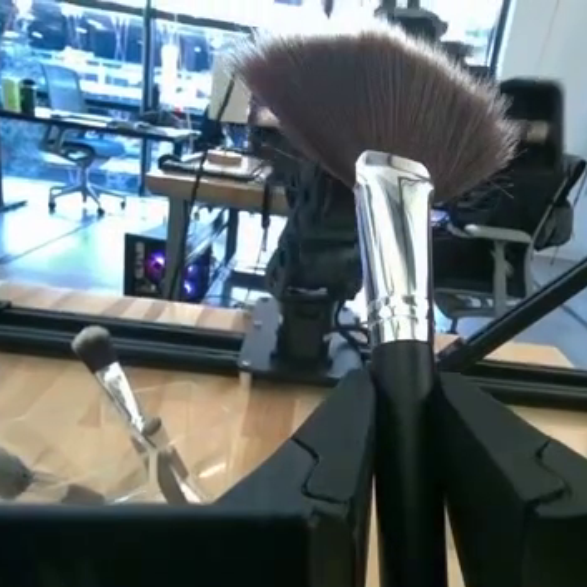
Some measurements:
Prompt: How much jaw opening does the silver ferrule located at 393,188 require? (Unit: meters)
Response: Around 0.014 m

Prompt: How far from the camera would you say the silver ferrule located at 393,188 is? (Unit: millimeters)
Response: Around 114 mm

